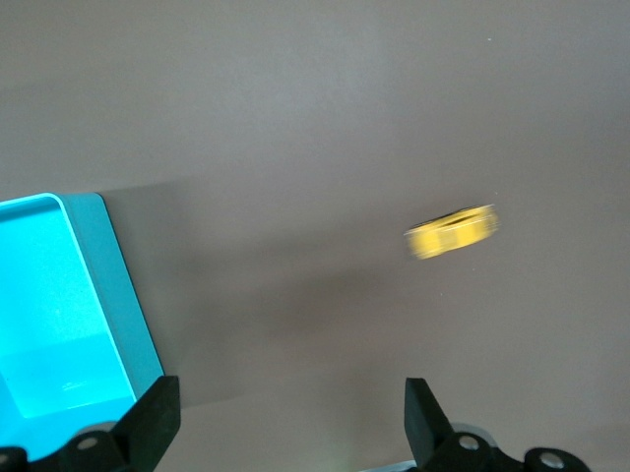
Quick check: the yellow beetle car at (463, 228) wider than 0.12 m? nope
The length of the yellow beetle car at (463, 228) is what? 13.0 cm
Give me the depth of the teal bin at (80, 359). 54.6 cm
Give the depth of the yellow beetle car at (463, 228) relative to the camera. 53.6 cm
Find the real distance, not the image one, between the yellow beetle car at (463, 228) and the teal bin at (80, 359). 58.0 cm
